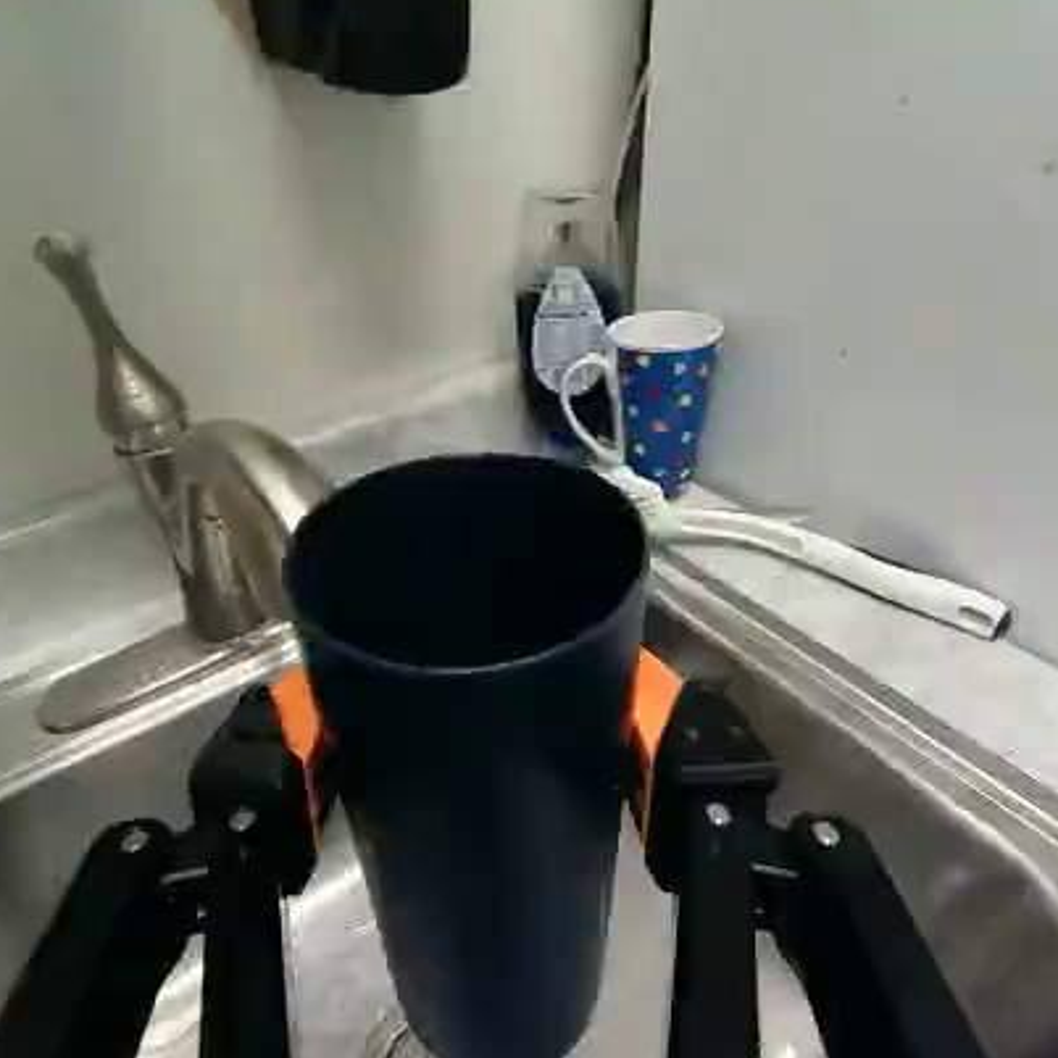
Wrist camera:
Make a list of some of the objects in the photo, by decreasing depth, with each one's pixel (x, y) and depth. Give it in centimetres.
dish soap bottle: [569, 293]; 50.9 cm
blue patterned paper cup: [661, 367]; 46.7 cm
white dish brush: [967, 609]; 40.0 cm
metal faucet: [227, 498]; 23.8 cm

